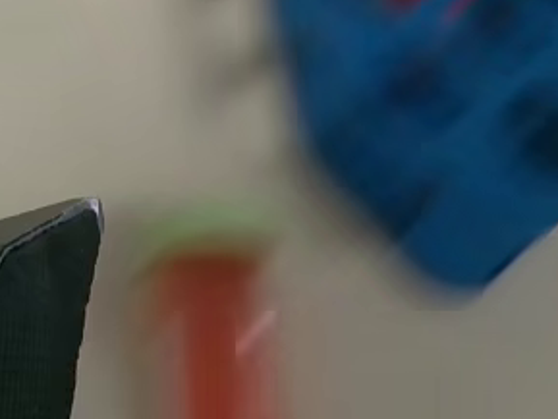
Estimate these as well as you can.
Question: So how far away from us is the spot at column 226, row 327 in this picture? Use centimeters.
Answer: around 19.1 cm

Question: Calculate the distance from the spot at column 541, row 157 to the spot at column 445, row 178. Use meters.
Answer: around 0.029 m

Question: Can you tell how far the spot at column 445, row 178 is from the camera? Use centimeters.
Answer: around 19.0 cm

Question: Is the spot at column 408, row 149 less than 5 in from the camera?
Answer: no

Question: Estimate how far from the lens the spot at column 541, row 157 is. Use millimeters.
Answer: around 199 mm

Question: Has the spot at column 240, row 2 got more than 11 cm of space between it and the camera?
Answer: yes

